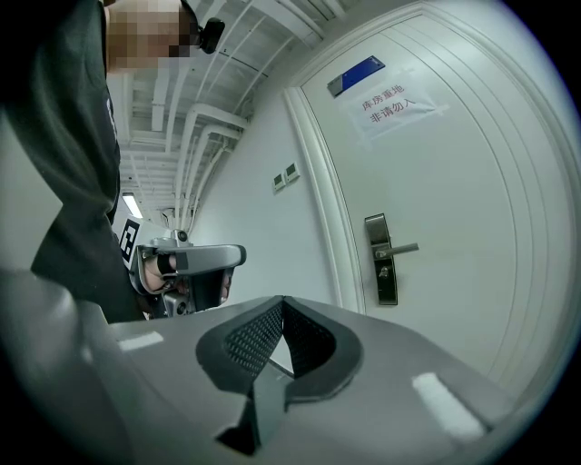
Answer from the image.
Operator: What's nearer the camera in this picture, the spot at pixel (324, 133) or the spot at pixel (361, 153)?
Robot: the spot at pixel (361, 153)
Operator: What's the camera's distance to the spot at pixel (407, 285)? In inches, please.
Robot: approximately 15 inches
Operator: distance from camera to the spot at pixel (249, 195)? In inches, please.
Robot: approximately 41 inches
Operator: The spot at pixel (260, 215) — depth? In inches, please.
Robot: approximately 37 inches
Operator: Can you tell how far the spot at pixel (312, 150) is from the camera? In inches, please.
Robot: approximately 23 inches
